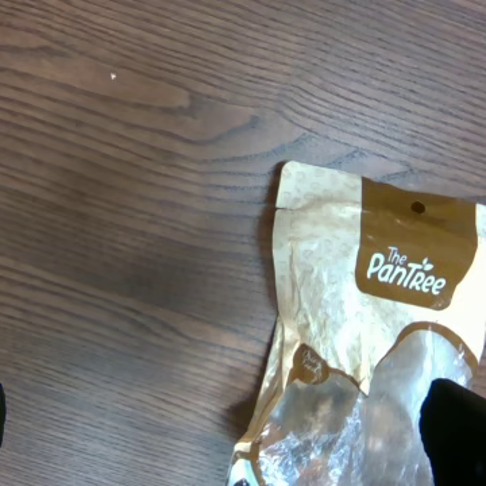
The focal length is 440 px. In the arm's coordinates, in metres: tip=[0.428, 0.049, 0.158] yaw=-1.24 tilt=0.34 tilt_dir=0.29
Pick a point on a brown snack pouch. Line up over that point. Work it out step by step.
Brown snack pouch: pixel (401, 262)
Spot straight below the gripper: (202, 269)
Error right in the picture ~ 0.103 m
Error up in the picture ~ 0.010 m
Picture right, in the arm's axes = (cos(yaw), sin(yaw)) = (cos(-1.24), sin(-1.24)) = (0.325, -0.946)
Picture up, in the arm's axes = (-sin(yaw), cos(yaw)) = (0.946, 0.325)
Move = error right * picture right + error up * picture up = 0.103 * (0.325, -0.946) + 0.010 * (0.946, 0.325) = (0.043, -0.094) m
Target = tip + move = (0.428, 0.049) + (0.043, -0.094) = (0.471, -0.045) m
Distance to move = sqrt(0.043**2 + (-0.094)**2) = 0.103 m
Lined up already (within 0.02 m)? 0.103 >= 0.02, so no
